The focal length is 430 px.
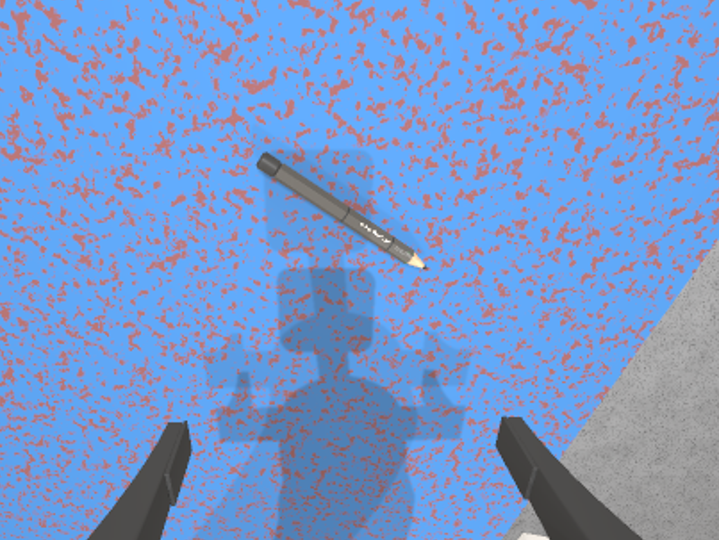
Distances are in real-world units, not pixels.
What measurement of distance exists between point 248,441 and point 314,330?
3.24 inches

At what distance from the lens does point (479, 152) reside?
0.181 m

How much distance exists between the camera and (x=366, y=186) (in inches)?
7.12

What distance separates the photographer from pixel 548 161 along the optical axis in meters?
0.185

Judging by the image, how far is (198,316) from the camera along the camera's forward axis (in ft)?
0.646

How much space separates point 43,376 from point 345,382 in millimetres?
157

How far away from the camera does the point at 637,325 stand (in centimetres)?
22.3

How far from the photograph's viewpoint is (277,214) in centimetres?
18.1

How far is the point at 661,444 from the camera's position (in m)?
1.460

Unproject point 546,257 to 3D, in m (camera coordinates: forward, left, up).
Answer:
(0.203, -0.082, 0.005)

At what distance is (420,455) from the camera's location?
247 millimetres

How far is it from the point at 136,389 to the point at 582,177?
23.1cm

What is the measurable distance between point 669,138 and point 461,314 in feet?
0.347

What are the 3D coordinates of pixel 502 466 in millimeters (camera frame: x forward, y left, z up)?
(256, -82, -115)
